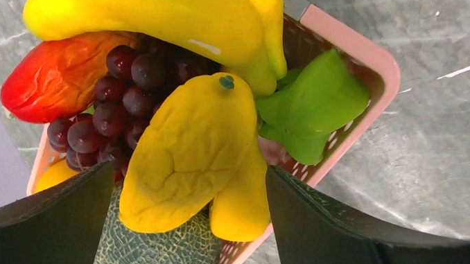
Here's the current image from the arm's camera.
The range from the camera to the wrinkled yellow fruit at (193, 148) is 13.2 cm.
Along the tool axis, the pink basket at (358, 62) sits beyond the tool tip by 5.2 cm.
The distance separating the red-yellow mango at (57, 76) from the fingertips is 11.5 cm.
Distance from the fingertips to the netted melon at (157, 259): 10.4 cm.
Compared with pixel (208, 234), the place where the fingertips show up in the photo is higher.
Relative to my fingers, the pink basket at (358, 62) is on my right.
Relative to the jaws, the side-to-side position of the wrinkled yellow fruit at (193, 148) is 0.2 cm to the right.
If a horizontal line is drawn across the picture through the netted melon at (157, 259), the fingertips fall above it.
